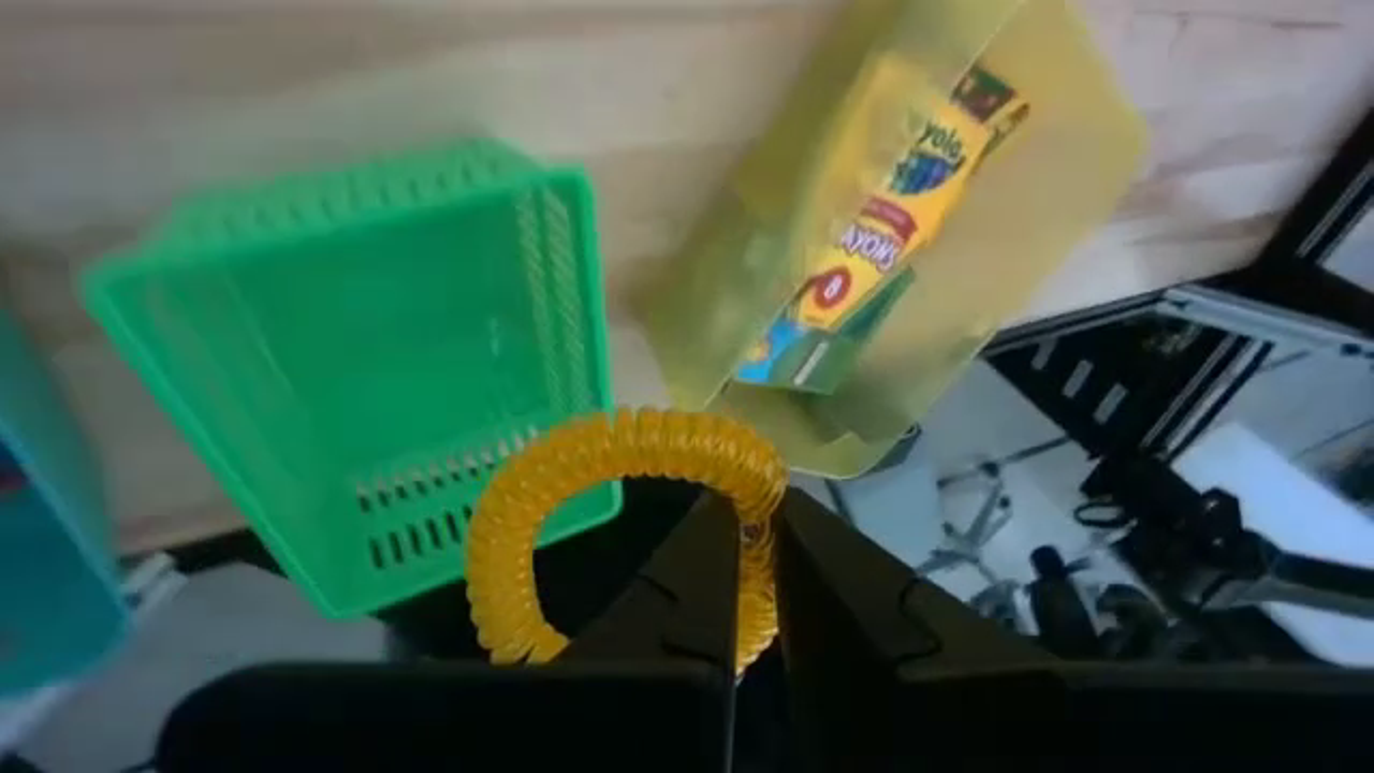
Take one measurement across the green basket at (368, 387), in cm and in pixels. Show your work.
True size: about 12.5 cm
Edges: (212, 472), (588, 187)
Size in pixels = sqrt((588 - 212)^2 + (472 - 187)^2) = 472 px
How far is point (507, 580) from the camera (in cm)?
10.2
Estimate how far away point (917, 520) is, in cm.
312.3
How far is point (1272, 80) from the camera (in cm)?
39.3
